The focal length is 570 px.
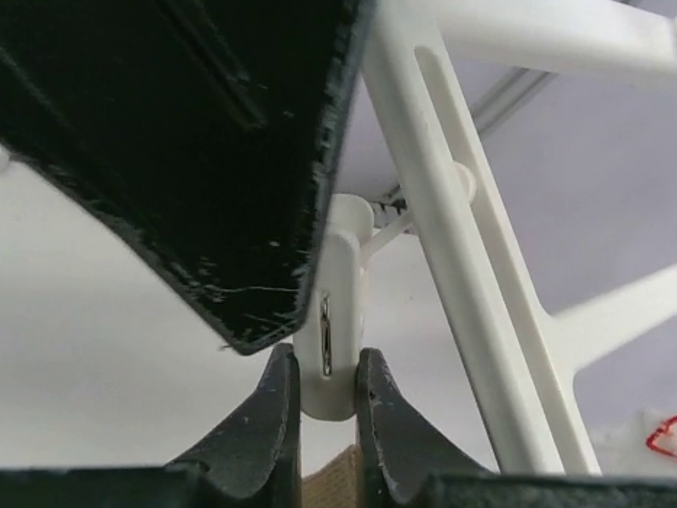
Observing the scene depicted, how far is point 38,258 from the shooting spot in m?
0.452

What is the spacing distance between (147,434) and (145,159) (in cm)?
40.5

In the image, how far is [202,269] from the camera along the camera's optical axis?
0.079 metres

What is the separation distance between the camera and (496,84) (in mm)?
692

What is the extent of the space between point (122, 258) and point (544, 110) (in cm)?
49.3

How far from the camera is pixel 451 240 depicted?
0.380 feet

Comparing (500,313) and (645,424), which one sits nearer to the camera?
(500,313)

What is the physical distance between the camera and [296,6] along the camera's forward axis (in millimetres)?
61

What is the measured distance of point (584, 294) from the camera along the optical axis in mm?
600

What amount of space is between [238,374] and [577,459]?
1.365 ft

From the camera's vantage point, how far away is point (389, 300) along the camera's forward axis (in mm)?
671

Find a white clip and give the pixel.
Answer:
(324, 282)

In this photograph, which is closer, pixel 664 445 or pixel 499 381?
pixel 499 381

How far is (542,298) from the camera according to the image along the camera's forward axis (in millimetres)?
641

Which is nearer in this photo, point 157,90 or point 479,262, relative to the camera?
point 157,90

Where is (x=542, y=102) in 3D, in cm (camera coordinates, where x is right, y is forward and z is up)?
(24.1, 67.2, 17.9)

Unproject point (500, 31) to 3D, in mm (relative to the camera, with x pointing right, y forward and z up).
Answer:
(43, 152, 59)
